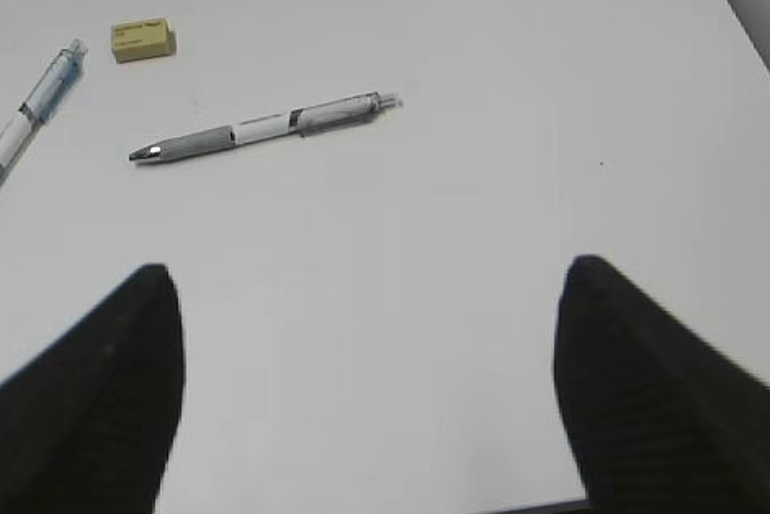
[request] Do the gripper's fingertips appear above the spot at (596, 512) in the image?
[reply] Yes.
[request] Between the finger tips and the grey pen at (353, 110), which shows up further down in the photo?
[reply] In the photo, the finger tips appear further down.
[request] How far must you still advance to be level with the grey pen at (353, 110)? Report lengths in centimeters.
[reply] About 30.4 cm along the axis.
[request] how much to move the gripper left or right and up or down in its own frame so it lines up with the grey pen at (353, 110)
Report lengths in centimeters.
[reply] Move 0.5 cm to the left and 8.4 cm down.
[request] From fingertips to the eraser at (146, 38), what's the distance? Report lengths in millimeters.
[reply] It's 379 mm.
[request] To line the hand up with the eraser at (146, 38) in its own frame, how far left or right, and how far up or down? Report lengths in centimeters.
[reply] To line the gripper up with the eraser at (146, 38) in its own frame, it should move 12.4 cm to the left and 5.8 cm down.
